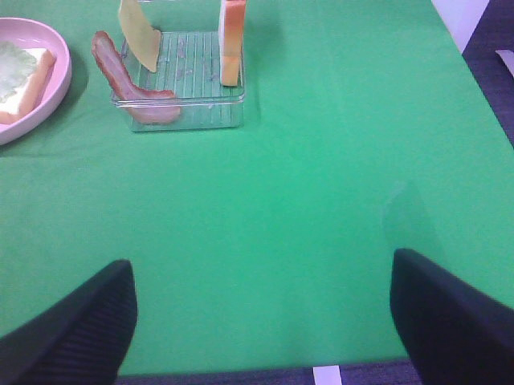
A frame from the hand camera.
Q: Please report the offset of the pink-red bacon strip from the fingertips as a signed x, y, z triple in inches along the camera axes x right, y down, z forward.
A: (-5.6, -5.8, 10.6)
